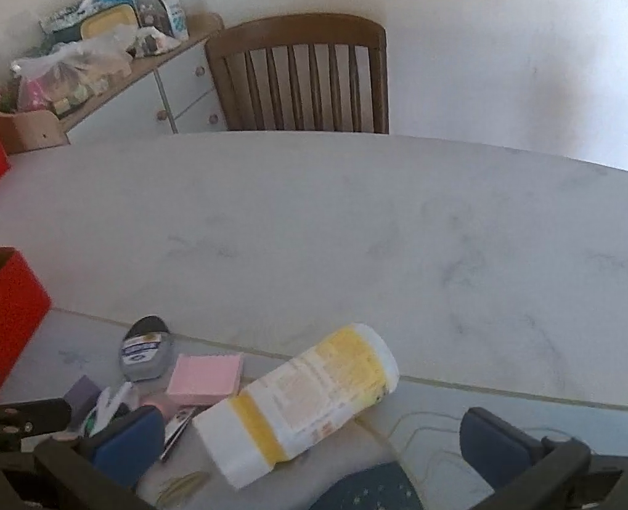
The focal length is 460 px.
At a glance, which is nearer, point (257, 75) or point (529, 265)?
point (529, 265)

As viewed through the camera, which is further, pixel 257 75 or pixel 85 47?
pixel 257 75

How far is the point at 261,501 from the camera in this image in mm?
216

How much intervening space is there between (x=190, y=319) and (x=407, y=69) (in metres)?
0.932

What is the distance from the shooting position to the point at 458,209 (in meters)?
0.375

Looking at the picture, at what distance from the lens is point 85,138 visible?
73.7 cm

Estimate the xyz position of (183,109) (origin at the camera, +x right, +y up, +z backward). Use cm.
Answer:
(-30.1, 34.4, -100.3)

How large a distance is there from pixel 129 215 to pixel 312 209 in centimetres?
19.9

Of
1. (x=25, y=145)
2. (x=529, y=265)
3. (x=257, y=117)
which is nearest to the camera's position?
(x=529, y=265)

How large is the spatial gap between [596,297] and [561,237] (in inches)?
2.62

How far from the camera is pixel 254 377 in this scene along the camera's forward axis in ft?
0.917

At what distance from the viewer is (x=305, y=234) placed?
37.9 centimetres

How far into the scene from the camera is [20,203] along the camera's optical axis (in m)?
0.552

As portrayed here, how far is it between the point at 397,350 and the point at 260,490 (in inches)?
4.69

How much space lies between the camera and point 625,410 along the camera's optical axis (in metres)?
0.214

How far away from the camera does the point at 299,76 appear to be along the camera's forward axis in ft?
3.561

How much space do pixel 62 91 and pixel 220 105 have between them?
1.607 feet

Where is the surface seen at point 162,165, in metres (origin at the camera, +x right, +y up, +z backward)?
(-0.182, 0.110, -0.526)

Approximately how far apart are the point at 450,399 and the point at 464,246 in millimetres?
136

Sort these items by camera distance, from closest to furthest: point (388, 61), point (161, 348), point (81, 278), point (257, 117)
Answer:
point (161, 348), point (81, 278), point (388, 61), point (257, 117)

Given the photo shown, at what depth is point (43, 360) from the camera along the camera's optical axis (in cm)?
31.8

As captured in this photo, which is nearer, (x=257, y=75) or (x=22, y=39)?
(x=22, y=39)

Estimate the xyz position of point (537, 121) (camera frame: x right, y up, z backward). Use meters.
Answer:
(0.547, 0.342, -1.005)
